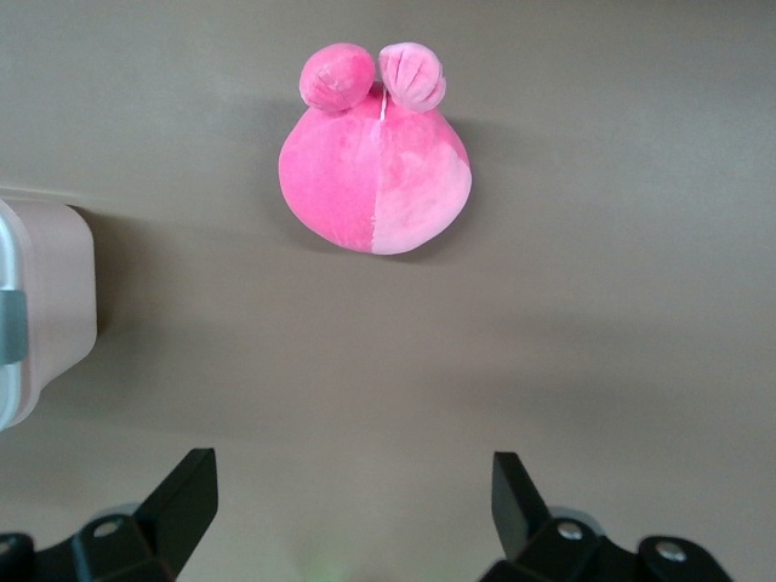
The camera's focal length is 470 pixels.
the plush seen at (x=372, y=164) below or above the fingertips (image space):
above
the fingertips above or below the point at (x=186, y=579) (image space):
above
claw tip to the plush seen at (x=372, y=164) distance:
28 cm
